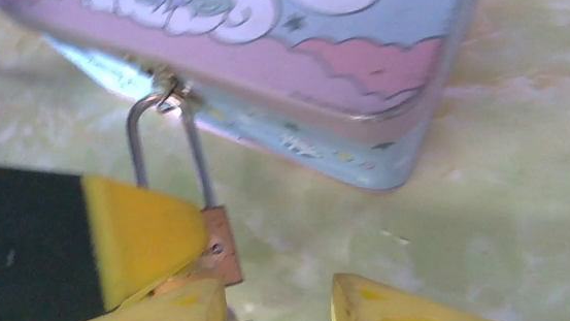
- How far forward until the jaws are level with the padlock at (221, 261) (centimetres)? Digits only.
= 3.0
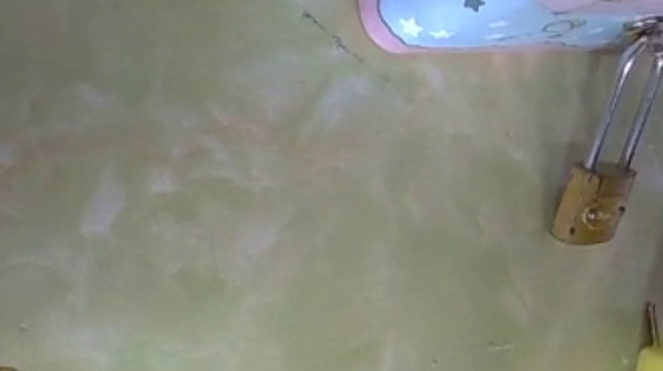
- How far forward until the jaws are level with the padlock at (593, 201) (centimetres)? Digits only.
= 14.6
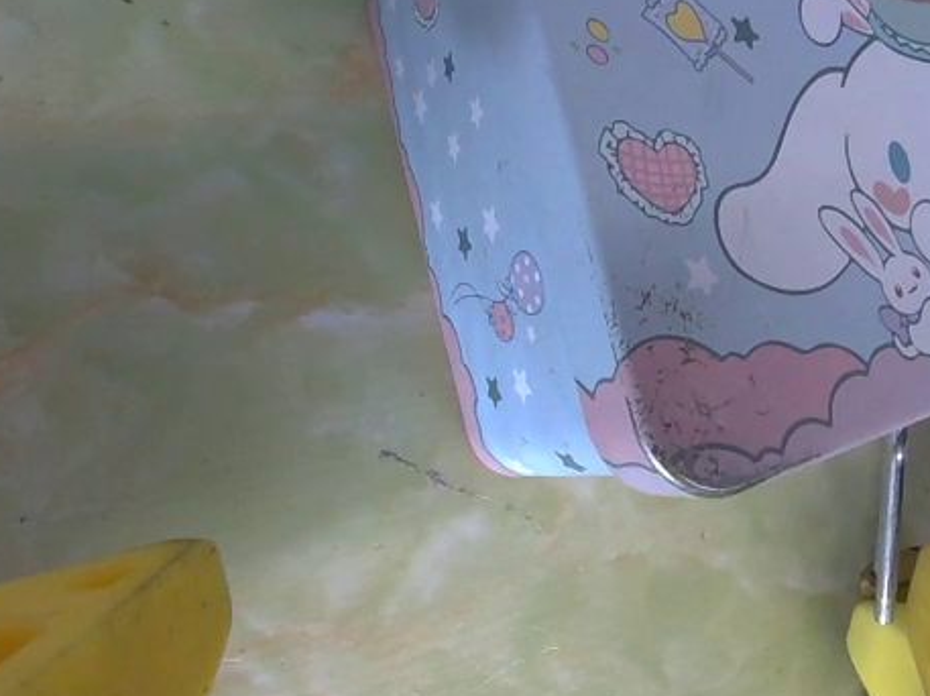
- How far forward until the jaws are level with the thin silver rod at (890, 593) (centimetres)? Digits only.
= 6.9
